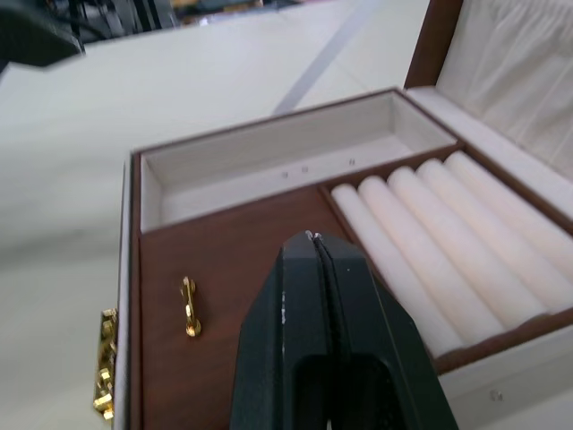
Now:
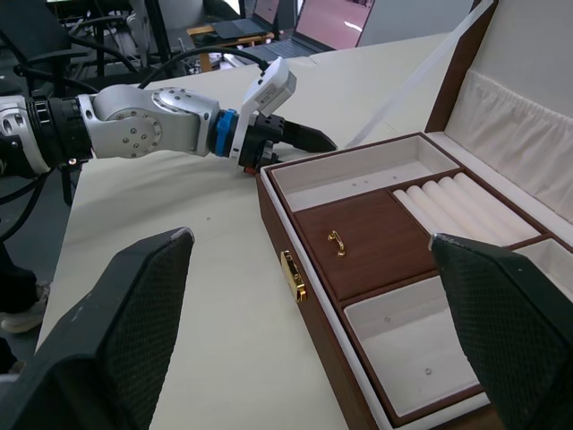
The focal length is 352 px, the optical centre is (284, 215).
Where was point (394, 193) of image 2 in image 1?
[333, 192]
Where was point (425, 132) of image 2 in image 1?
[405, 87]
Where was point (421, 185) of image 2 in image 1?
[386, 176]
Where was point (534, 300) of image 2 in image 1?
on the gripper
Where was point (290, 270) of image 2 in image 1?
[101, 357]
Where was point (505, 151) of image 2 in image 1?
[538, 112]
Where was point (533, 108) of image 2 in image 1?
out of view
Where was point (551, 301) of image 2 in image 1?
on the gripper
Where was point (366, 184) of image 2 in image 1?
[306, 175]
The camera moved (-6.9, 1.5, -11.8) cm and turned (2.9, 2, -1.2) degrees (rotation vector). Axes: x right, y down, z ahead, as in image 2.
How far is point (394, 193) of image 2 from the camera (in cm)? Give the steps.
Same point in image 1: (333, 192)
Lens distortion: small
Corrected for the turn = (333, 192) rotated by (-2.9, -2, 1.2) degrees = (321, 211)
Parallax in x = 321 − 394 = -73 px
Pixels from centre = 321 − 284 = 37 px
Depth = (focal length × move right − pixels from centre × move ahead) ÷ parallax = (352 × (-6.9) − 37 × (-11.8)) ÷ (-73) = (-2428.8 − (-436.6)) ÷ (-73) = -1992.2 ÷ (-73) = 27.3 cm
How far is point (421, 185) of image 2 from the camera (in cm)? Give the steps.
Same point in image 1: (386, 176)
Lens distortion: small
Corrected for the turn = (386, 176) rotated by (-2.9, -2, 1.2) degrees = (373, 196)
Parallax in x = 373 − 421 = -48 px
Pixels from centre = 373 − 284 = 89 px
Depth = (focal length × move right − pixels from centre × move ahead) ÷ parallax = (352 × (-6.9) − 89 × (-11.8)) ÷ (-48) = (-2428.8 − (-1050.2)) ÷ (-48) = -1378.6 ÷ (-48) = 28.7 cm
